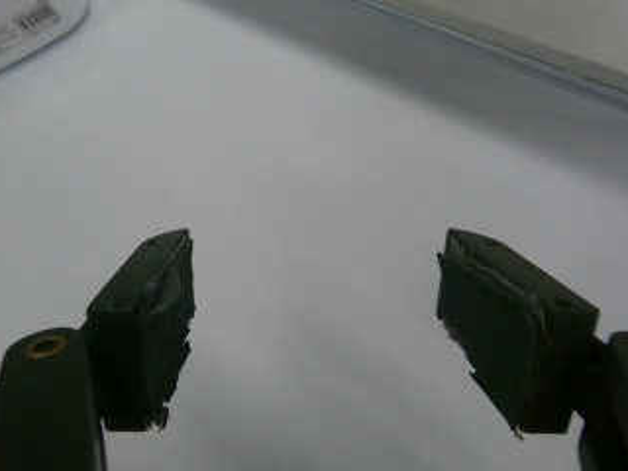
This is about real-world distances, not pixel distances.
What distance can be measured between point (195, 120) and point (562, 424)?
0.746ft

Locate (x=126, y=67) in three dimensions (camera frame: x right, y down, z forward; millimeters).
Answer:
(-124, -111, 271)

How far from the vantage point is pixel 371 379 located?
0.588 ft

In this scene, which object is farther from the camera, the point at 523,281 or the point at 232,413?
the point at 232,413

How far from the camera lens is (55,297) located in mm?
216

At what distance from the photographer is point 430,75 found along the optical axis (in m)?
0.231

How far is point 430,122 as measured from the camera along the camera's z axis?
0.221 meters

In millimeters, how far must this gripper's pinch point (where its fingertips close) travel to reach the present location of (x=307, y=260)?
91

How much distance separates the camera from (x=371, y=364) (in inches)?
7.16

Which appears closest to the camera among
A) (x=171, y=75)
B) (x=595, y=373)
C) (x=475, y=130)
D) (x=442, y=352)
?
(x=595, y=373)

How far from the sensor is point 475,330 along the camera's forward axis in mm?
88

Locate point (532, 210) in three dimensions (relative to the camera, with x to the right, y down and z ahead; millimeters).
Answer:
(96, -11, 196)

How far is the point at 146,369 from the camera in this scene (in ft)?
0.227

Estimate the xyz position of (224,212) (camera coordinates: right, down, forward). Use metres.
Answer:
(-0.047, -0.012, 0.220)

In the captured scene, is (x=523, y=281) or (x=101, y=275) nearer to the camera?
(x=523, y=281)

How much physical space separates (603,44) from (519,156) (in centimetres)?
6.2

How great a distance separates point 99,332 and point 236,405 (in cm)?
13.0

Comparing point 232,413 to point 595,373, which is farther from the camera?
point 232,413

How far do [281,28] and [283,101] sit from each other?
0.056 metres

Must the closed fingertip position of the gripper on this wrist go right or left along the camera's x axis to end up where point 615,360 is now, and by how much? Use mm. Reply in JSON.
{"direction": "right", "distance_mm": 44}

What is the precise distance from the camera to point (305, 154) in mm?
226

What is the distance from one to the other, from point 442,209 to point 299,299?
0.078 meters

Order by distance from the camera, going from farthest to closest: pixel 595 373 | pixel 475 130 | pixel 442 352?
1. pixel 475 130
2. pixel 442 352
3. pixel 595 373

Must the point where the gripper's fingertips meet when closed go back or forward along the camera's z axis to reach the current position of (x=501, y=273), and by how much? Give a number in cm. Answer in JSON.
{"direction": "back", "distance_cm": 3.1}

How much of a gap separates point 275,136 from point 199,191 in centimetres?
5.1

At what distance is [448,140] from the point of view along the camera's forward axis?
8.47 inches

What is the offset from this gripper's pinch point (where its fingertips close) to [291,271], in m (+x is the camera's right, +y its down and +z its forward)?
(-0.011, 0.011, 0.090)
